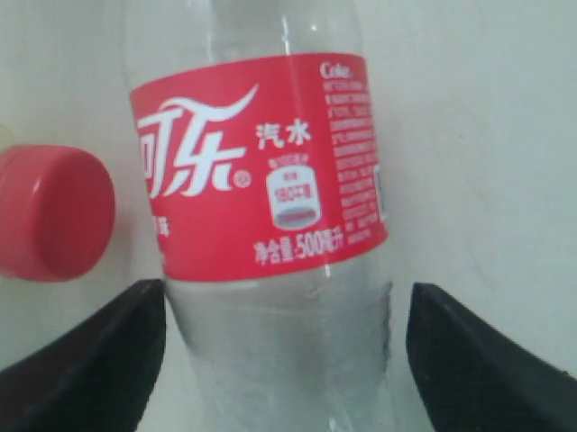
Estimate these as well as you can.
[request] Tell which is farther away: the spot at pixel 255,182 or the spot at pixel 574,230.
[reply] The spot at pixel 574,230.
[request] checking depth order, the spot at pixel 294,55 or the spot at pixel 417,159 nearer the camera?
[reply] The spot at pixel 294,55.
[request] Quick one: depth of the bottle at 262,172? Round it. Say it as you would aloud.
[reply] Nine centimetres.
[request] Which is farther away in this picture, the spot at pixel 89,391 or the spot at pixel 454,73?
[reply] The spot at pixel 454,73.
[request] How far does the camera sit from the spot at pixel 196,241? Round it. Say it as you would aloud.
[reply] Nine centimetres.
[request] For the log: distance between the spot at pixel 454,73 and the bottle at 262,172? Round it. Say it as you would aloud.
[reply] Nine centimetres.
